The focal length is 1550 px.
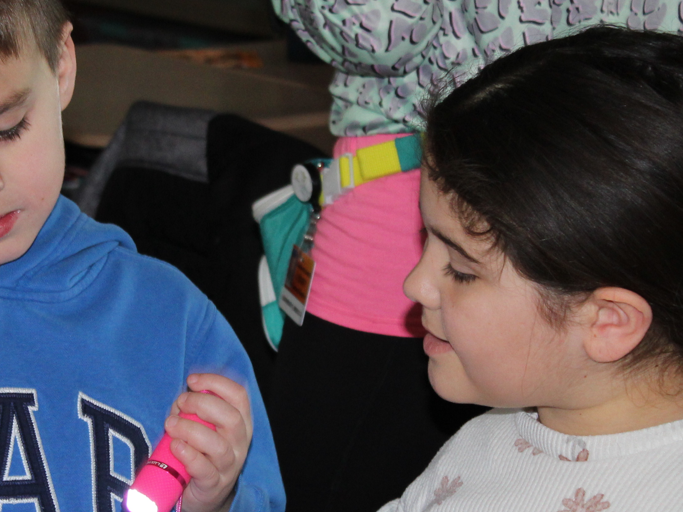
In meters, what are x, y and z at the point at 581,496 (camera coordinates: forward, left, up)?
(1.10, -0.17, -0.17)

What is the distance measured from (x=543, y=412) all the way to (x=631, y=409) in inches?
2.9

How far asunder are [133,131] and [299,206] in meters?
0.51

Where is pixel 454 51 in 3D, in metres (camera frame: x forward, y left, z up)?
(1.51, -0.11, 0.20)

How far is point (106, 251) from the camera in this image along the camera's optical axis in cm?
118

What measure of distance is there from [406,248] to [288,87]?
1.44 m

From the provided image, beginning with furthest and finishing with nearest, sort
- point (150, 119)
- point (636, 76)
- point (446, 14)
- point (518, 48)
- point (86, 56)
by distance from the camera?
point (86, 56), point (150, 119), point (446, 14), point (518, 48), point (636, 76)

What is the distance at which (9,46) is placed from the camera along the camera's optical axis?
41.8 inches

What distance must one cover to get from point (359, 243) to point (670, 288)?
526 millimetres

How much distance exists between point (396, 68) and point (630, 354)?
51 cm

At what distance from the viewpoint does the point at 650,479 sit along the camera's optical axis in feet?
3.50

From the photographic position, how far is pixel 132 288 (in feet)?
3.85

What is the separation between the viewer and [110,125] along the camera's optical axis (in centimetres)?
253

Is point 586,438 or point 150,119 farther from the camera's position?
point 150,119

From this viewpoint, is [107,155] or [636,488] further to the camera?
[107,155]

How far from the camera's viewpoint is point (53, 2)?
1148 mm

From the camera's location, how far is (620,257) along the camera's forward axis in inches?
40.3

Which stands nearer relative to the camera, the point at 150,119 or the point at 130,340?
the point at 130,340

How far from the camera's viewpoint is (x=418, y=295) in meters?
1.08

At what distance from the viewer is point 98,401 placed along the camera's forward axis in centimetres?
113

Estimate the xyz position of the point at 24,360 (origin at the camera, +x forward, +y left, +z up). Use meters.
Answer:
(1.12, 0.23, -0.08)

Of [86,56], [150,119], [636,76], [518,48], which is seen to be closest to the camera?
[636,76]

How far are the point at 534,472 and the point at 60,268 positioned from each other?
1.25 feet
